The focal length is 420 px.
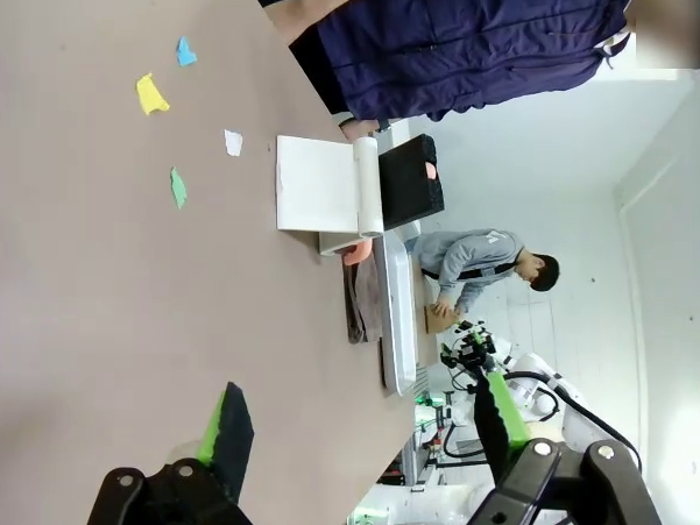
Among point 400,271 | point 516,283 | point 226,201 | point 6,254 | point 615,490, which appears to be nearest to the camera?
point 615,490

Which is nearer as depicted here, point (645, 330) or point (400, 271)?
point (400, 271)

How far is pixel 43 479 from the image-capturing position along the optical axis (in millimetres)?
132

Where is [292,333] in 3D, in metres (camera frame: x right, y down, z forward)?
(-0.058, 0.071, 0.417)

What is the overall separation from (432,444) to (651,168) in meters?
3.035

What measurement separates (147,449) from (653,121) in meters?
3.769

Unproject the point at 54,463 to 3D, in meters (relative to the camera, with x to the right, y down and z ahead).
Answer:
(-0.134, 0.088, 0.140)

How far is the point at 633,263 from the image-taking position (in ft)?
12.066

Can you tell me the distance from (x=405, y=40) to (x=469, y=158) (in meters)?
3.231

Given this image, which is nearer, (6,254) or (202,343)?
(6,254)

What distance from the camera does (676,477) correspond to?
96.85 inches

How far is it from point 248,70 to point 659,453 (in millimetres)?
4308

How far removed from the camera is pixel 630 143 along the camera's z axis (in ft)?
9.871

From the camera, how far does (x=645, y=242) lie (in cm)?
334.4

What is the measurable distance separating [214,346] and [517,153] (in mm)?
3693

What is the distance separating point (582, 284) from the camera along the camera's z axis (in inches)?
154.17

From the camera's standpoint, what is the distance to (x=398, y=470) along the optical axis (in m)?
2.122

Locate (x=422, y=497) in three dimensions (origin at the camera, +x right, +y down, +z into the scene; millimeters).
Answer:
(177, 584, 924)

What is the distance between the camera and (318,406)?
1.496ft

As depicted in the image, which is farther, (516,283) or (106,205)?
(516,283)

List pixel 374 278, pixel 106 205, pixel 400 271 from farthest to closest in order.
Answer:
1. pixel 400 271
2. pixel 374 278
3. pixel 106 205

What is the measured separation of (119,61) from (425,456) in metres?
2.511

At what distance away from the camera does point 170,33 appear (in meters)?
0.255
